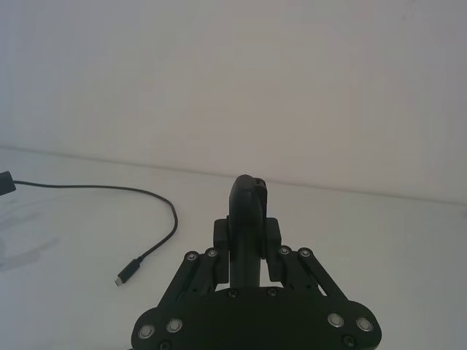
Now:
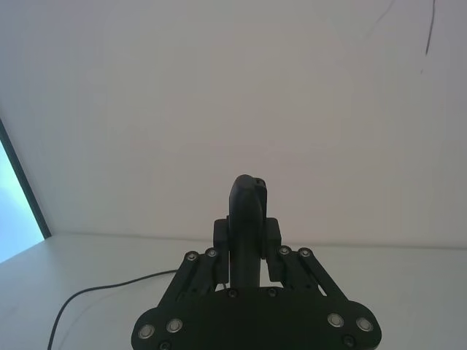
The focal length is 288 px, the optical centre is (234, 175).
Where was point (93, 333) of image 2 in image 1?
[20, 238]
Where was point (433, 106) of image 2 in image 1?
[405, 56]
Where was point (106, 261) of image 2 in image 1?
[34, 172]
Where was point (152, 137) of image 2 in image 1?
[107, 36]
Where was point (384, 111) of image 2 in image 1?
[362, 53]
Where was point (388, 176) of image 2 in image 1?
[349, 121]
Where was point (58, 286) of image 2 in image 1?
out of view
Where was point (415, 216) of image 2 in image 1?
[363, 163]
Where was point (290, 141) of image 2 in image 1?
[263, 68]
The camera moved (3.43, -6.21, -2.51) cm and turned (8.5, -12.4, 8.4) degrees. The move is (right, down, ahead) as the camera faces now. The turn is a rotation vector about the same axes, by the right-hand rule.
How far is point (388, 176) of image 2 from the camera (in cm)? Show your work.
Match in image 1: (349, 121)
Lens distortion: small
Corrected for the turn = (349, 121) rotated by (-8.5, 12.4, -8.4) degrees = (418, 138)
Parallax in y = 138 - 176 = -38 px
Pixels from centre = 138 - 175 = -37 px
Depth = (focal length · move down - pixels from centre · move ahead) / parallax = (288 · (-6.21) - (-37) · (-2.51)) / (-38) = (-1788.48 - 92.87) / (-38) = -1881.35 / (-38) = 49.5 cm
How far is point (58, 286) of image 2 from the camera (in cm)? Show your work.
Match in image 1: out of view, so can't triangulate
Estimated depth ≈ 54.8 cm
